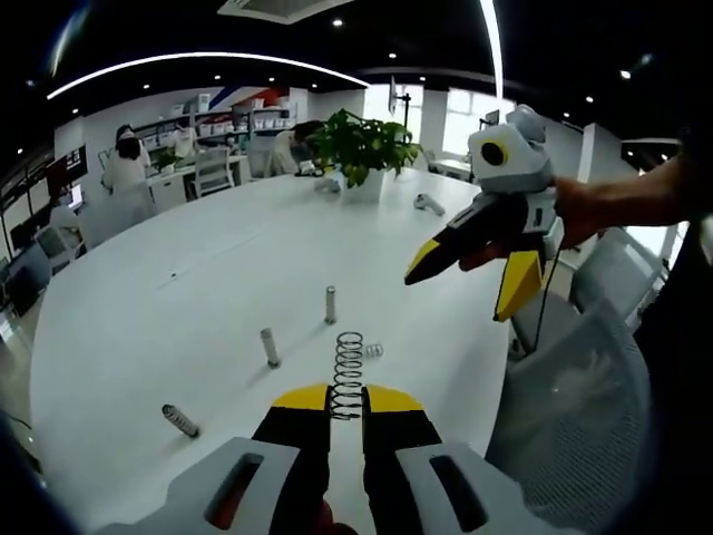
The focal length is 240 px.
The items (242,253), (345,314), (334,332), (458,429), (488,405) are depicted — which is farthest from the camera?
(242,253)

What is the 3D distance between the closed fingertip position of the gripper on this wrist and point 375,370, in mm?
157

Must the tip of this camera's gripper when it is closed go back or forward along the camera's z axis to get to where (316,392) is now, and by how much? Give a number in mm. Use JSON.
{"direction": "back", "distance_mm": 19}

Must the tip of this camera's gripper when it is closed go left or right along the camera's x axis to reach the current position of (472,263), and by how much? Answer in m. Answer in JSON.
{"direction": "right", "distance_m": 0.120}

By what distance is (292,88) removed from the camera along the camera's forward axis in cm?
499.3

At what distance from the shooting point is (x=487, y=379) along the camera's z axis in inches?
9.64

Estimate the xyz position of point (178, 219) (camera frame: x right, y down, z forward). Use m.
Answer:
(-0.626, -0.217, 0.674)

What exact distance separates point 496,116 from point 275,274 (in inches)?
112.31

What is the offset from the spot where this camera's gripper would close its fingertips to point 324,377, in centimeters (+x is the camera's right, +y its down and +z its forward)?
(-3.3, 5.4, 13.5)

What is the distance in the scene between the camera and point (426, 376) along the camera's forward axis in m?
0.256

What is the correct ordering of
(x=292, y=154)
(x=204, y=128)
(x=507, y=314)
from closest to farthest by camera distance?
(x=507, y=314)
(x=292, y=154)
(x=204, y=128)

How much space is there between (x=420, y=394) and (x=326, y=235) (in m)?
0.425

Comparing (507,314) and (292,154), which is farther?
(292,154)

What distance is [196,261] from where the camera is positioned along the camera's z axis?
441 mm

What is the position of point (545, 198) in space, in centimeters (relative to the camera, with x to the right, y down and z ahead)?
(16.1, -6.6, 13.7)

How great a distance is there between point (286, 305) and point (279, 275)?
0.086 metres

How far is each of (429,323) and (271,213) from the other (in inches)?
22.82

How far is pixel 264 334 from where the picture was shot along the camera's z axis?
0.225 meters

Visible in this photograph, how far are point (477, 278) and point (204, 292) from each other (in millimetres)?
529

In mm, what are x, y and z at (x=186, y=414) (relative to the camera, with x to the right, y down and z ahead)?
(-182, 151, 182)

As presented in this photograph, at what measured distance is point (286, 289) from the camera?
38.0 cm

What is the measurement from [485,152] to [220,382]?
36.4 centimetres

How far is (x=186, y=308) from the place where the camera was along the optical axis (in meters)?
0.320

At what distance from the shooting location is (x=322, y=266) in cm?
44.3

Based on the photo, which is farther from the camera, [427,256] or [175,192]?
[175,192]

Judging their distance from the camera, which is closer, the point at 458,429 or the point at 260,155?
the point at 458,429

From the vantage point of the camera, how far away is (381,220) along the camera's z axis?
67.1 centimetres
